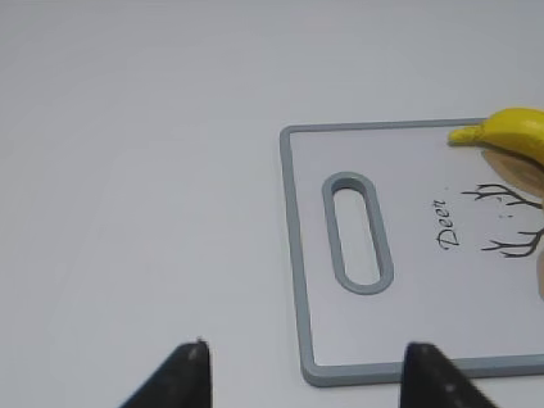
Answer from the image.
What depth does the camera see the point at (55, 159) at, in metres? approx. 0.516 m
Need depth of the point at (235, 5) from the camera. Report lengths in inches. approx. 26.4 in
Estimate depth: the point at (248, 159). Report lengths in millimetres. approx. 511 mm
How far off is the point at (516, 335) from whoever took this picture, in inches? approx. 15.3 in
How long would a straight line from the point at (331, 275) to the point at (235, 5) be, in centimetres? approx. 36.3 cm
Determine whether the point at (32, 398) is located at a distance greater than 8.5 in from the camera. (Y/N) Y
